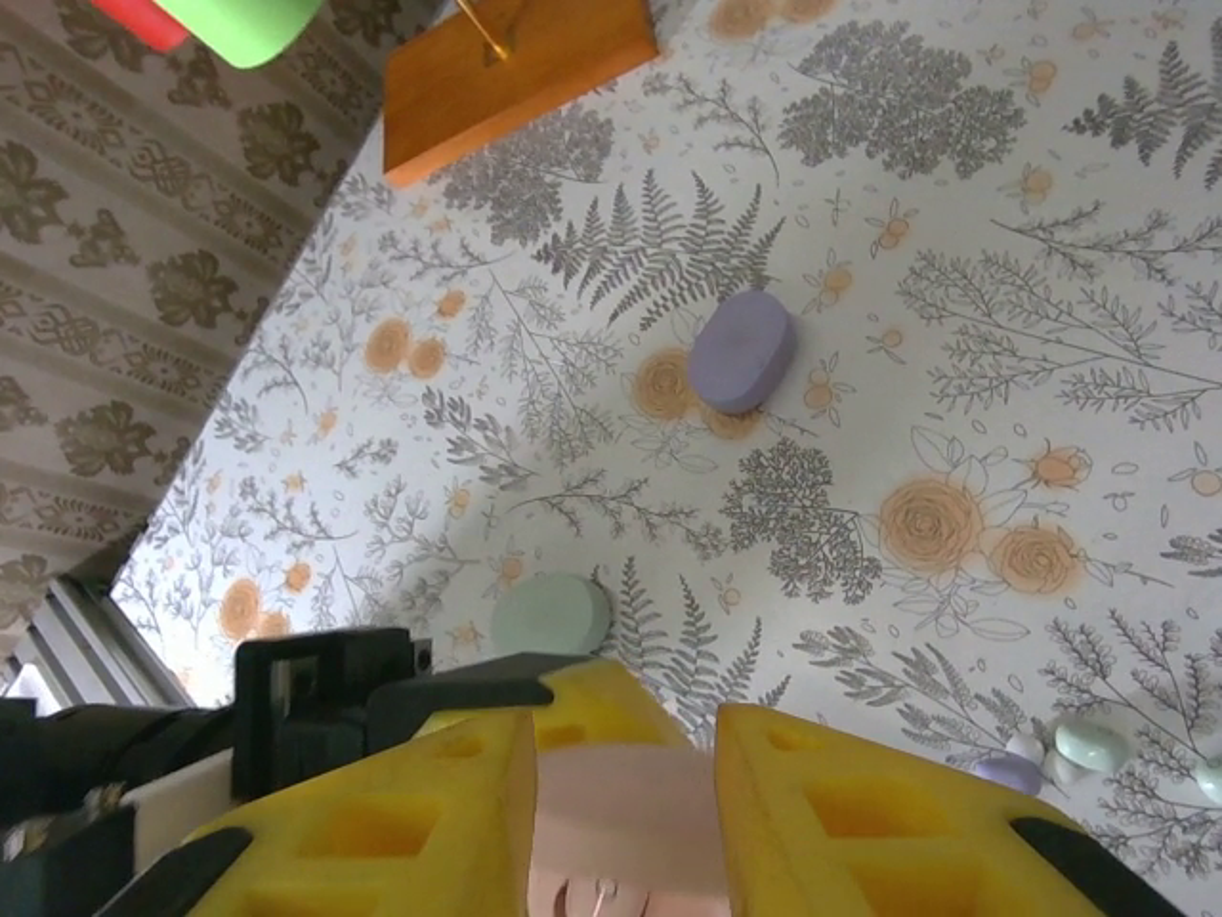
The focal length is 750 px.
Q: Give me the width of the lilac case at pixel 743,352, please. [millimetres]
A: My estimate is 46 mm.
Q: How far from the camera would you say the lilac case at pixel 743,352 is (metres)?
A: The camera is 0.350 m from the lilac case at pixel 743,352.
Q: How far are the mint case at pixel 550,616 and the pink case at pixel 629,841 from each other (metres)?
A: About 0.251 m.
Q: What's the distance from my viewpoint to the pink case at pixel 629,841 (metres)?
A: 0.109 m from the camera.
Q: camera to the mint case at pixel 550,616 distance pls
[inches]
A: Maybe 14.0 in.
